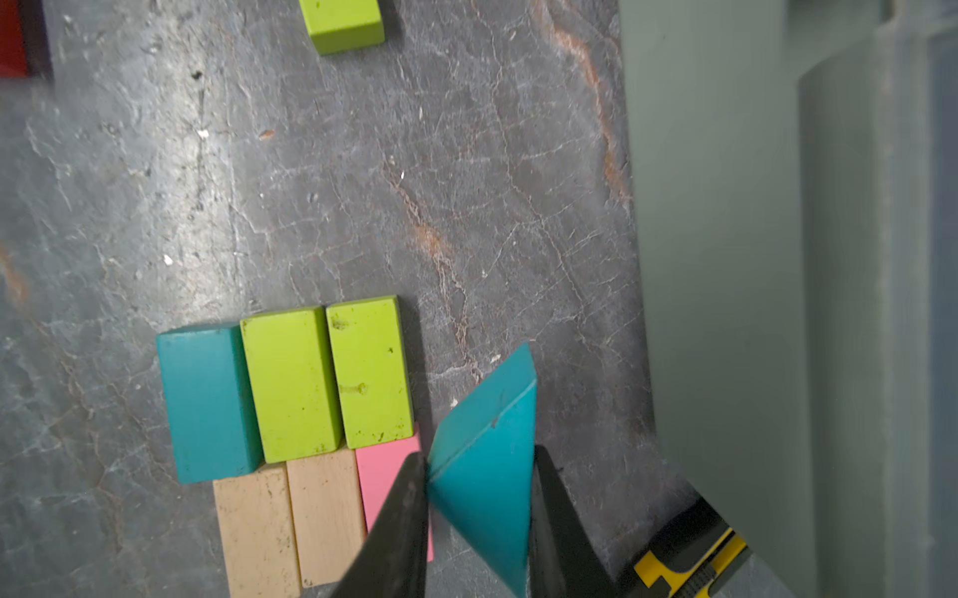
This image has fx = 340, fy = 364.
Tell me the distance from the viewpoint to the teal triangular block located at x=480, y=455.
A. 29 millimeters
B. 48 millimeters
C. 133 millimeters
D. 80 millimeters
D.
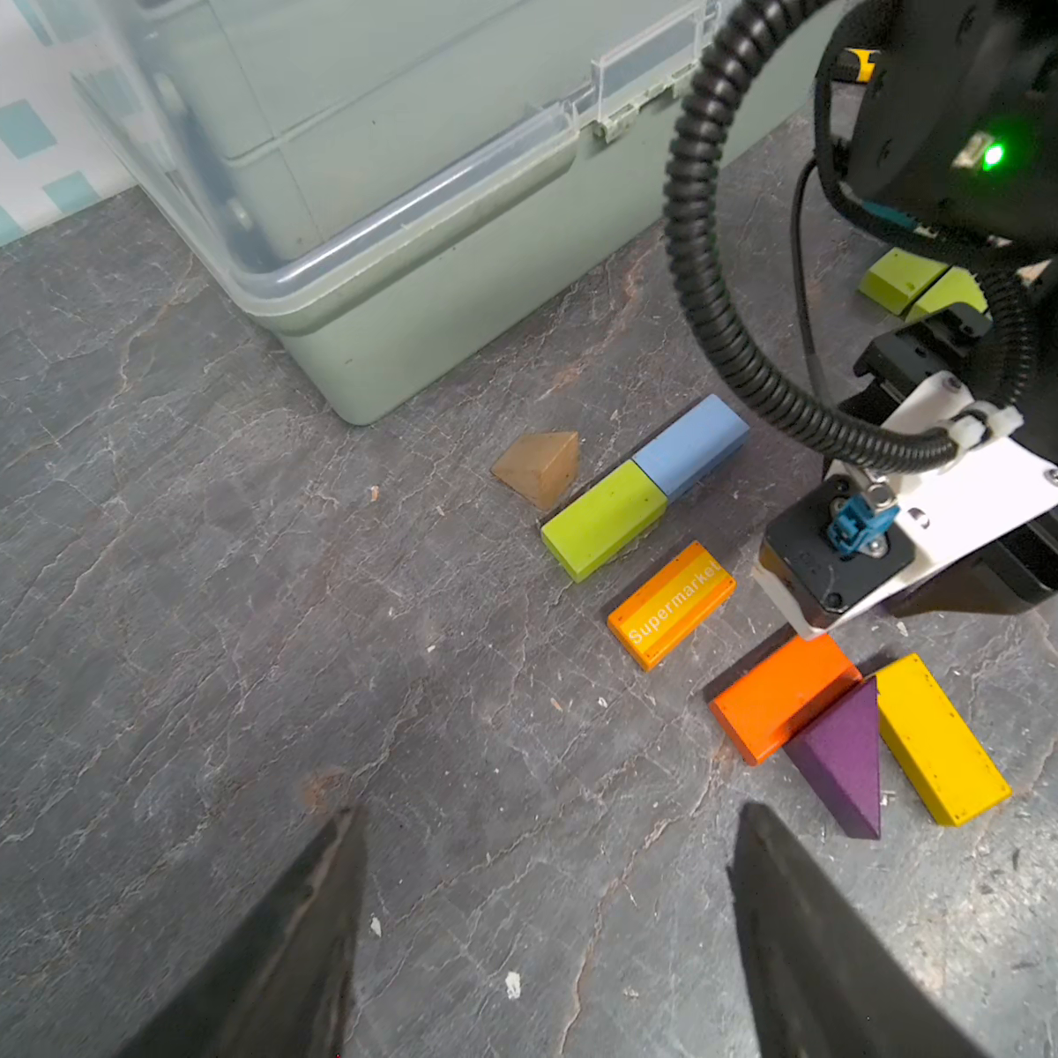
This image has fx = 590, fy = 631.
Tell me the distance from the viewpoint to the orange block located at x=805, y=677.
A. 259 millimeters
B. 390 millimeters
A.
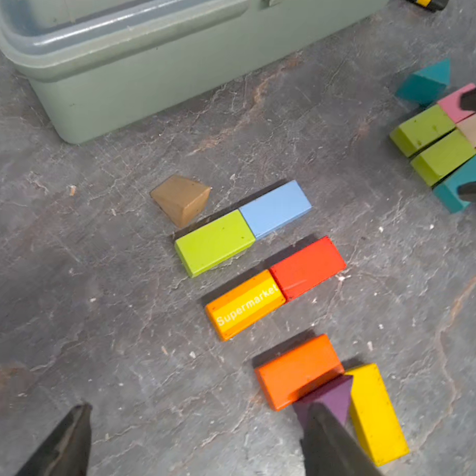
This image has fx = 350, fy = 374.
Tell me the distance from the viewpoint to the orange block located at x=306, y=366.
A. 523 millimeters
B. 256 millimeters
B.
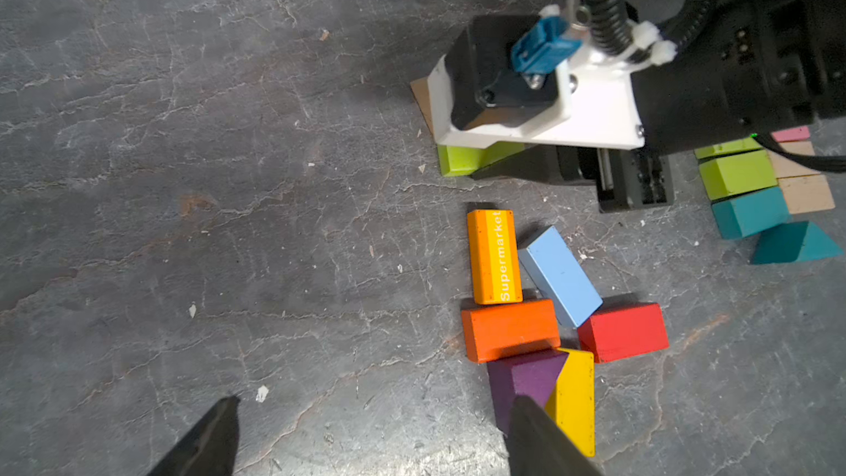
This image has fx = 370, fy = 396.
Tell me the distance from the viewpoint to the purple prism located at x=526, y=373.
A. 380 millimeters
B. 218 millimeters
B.
